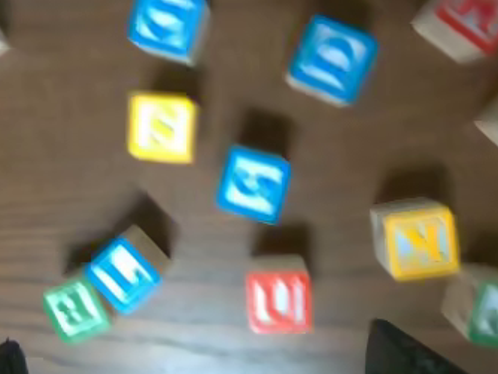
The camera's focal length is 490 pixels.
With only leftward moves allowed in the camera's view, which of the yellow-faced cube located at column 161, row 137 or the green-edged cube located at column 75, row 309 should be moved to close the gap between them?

The yellow-faced cube

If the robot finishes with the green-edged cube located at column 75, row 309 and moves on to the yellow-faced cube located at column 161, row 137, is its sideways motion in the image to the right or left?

Right

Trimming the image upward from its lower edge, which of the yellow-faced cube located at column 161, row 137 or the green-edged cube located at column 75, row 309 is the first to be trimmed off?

The green-edged cube

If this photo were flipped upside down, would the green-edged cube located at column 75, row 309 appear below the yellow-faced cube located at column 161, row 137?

No

